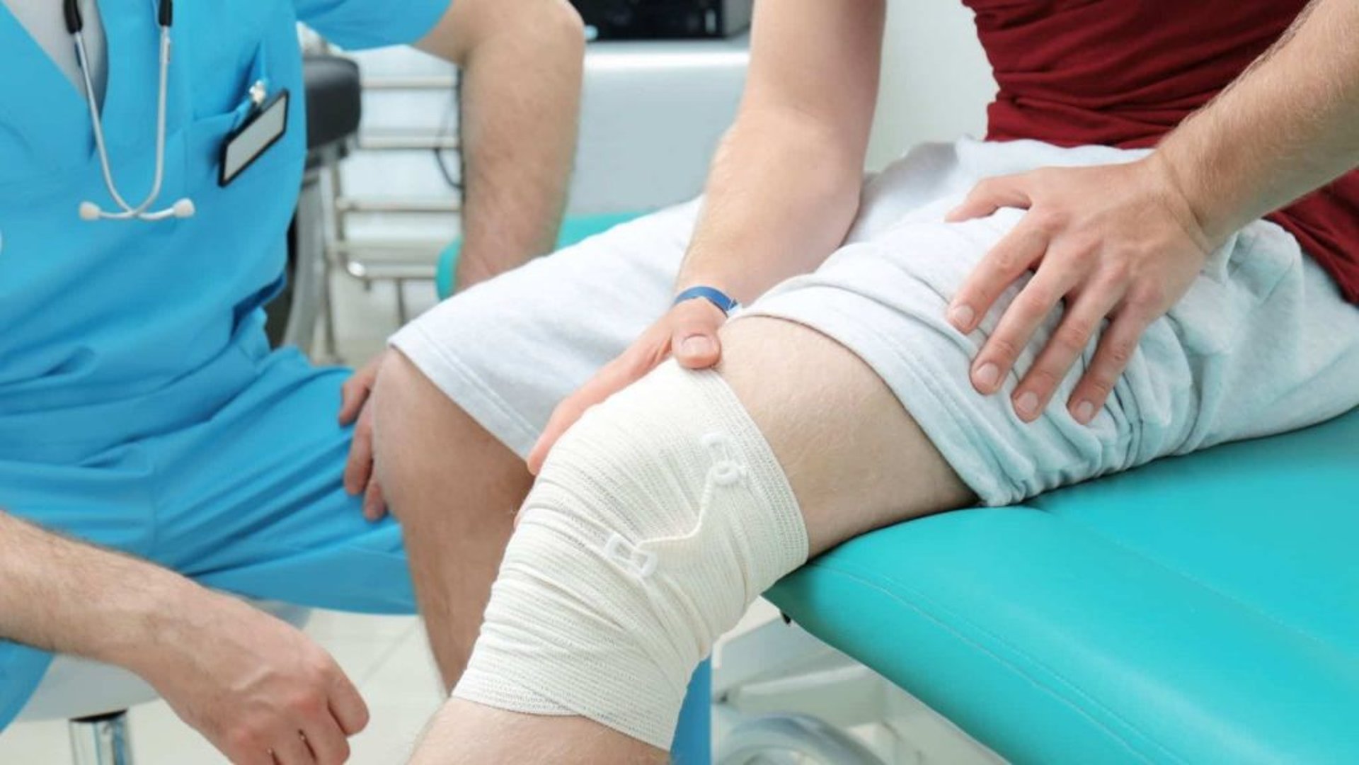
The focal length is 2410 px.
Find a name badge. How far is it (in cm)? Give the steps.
Position in the image: (253, 138)
Opposite edges: (218, 184), (287, 90)
Apparent size = √((287 - 218)² + (184 - 90)²) = 117 px
Real size ≈ 7.5 cm
Depth = focal length × real size / apparent size = 2410 × 7.5 / 117 = 154.5 cm
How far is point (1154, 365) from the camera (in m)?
1.149
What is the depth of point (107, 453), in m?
1.525
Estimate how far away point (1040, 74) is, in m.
1.314
